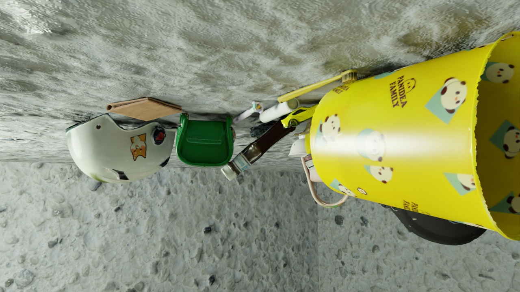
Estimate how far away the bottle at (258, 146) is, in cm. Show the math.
Opposite edges: (228, 180), (294, 126)
Physical size: about 19.5 cm
Apparent size = sqrt((294 - 228)^2 + (180 - 126)^2) = 85 px
Focal length: about 370 px
Depth = focal length * physical size / apparent size = 370 * 19.5 / 85 = 84.9 cm
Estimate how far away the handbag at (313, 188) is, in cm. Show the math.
Opposite edges: (301, 158), (346, 200)
Physical size: about 21.9 cm
Apparent size = sqrt((346 - 301)^2 + (200 - 158)^2) = 62 px
Depth = focal length * physical size / apparent size = 370 * 21.9 / 62 = 130.7 cm
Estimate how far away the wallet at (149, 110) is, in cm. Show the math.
Opposite edges: (106, 106), (182, 111)
Physical size: about 15.5 cm
Apparent size = sqrt((182 - 106)^2 + (111 - 106)^2) = 76 px
Depth = focal length * physical size / apparent size = 370 * 15.5 / 76 = 75.5 cm
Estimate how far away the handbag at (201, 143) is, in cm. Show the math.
Opposite edges: (176, 139), (234, 139)
Physical size: about 13.2 cm
Apparent size = 234 - 176 = 58 px
Depth = focal length * physical size / apparent size = 370 * 13.2 / 58 = 84.2 cm
